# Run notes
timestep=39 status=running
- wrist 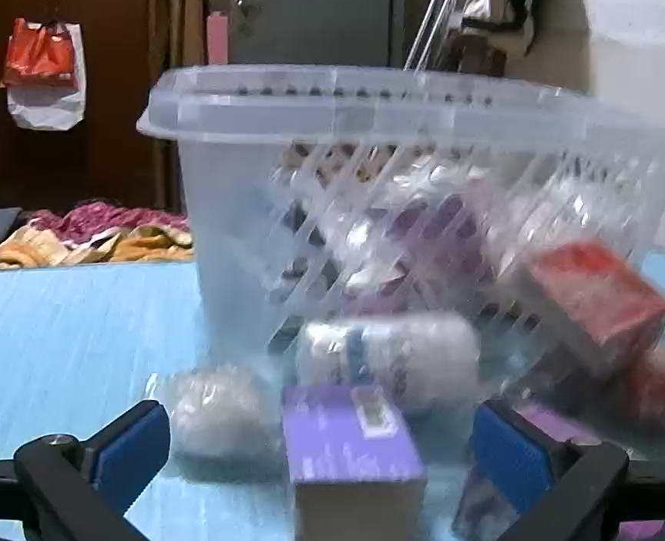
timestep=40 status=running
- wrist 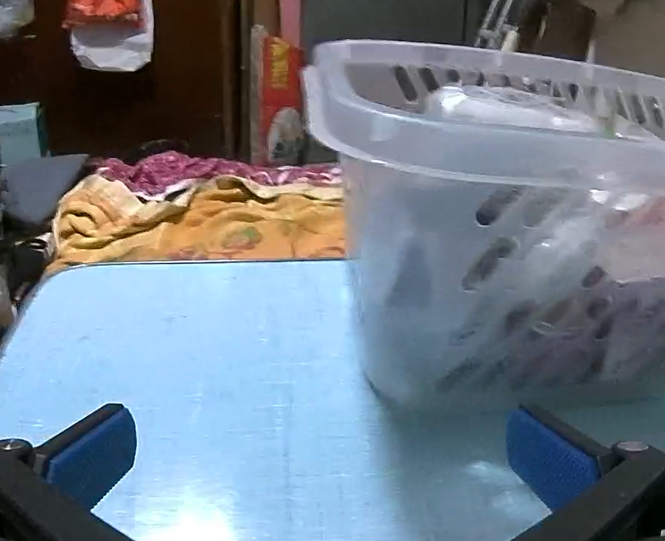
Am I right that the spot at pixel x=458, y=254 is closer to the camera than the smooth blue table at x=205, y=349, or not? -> Yes
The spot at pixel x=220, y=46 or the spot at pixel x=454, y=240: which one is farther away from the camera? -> The spot at pixel x=220, y=46
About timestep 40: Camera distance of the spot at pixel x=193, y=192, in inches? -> Roughly 42.0 inches
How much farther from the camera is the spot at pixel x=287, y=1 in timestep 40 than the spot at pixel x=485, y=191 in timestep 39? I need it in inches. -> 84.0 inches
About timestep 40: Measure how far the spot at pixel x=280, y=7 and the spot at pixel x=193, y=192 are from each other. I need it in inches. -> Roughly 65.6 inches
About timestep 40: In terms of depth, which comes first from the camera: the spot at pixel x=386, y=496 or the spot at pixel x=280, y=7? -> The spot at pixel x=386, y=496
